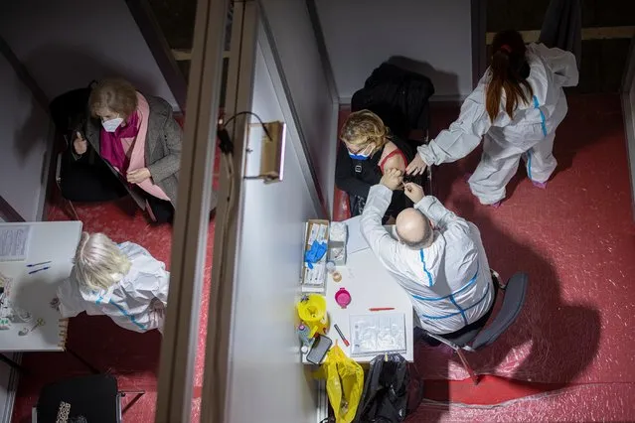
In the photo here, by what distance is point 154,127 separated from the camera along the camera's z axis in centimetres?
346

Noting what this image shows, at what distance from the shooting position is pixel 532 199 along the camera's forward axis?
3998 mm

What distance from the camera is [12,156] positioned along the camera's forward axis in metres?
4.05

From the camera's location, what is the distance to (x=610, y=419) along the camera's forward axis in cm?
351

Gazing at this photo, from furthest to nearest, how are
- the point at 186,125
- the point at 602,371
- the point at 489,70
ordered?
the point at 602,371
the point at 489,70
the point at 186,125

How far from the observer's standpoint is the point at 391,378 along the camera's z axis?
121 inches

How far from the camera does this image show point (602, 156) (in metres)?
4.04

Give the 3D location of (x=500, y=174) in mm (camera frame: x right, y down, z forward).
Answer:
(980, -200, 3729)

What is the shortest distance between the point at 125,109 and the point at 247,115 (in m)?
1.18

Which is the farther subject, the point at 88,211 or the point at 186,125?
the point at 88,211

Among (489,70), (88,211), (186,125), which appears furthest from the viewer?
(88,211)

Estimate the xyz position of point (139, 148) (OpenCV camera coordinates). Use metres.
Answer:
(-0.89, -0.32, 3.48)

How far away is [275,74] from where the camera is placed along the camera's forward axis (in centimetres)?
279

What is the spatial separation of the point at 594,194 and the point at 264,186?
225cm

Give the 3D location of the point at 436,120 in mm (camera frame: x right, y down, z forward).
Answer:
(723, -551, 4215)

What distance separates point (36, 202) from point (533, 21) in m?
3.11

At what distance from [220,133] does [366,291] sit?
4.09 ft

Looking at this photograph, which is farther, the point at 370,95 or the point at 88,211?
the point at 88,211

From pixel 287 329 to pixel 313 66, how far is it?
1425mm

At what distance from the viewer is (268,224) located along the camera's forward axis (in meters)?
2.66

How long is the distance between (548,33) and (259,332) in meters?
2.03

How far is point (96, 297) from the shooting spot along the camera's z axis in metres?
3.00

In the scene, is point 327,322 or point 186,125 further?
point 327,322
